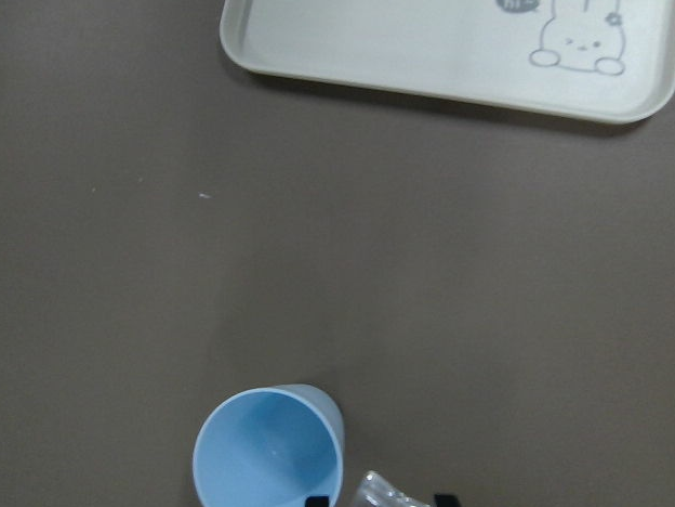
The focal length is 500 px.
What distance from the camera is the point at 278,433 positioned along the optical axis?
326 millimetres

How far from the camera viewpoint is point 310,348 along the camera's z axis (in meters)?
0.337

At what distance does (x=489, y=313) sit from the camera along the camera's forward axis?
323 mm

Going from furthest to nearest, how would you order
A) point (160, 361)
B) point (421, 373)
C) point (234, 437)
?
point (160, 361)
point (421, 373)
point (234, 437)

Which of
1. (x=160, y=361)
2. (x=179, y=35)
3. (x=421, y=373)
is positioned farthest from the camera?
(x=179, y=35)

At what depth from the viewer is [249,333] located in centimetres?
34.4

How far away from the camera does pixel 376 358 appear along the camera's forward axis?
330 millimetres

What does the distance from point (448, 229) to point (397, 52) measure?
0.130 meters

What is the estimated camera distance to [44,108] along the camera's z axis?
1.275 feet

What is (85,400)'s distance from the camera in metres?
0.356

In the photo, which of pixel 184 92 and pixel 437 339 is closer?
pixel 437 339

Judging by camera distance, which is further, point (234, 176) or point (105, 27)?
point (105, 27)

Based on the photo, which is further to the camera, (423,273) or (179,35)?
(179,35)

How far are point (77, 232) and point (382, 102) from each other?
0.243 metres

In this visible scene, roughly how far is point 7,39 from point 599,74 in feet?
1.475

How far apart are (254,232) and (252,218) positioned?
1.0cm

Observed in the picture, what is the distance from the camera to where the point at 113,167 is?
0.374 metres

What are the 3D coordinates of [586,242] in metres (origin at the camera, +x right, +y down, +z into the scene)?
(0.159, -0.007, 0.319)

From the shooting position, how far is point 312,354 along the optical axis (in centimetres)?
33.6

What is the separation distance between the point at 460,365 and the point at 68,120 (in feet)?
1.117

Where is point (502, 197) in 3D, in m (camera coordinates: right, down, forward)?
(0.109, -0.037, 0.330)

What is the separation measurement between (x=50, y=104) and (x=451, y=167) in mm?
310

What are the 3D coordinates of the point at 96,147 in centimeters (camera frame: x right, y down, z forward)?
(-18.2, -8.0, 37.8)
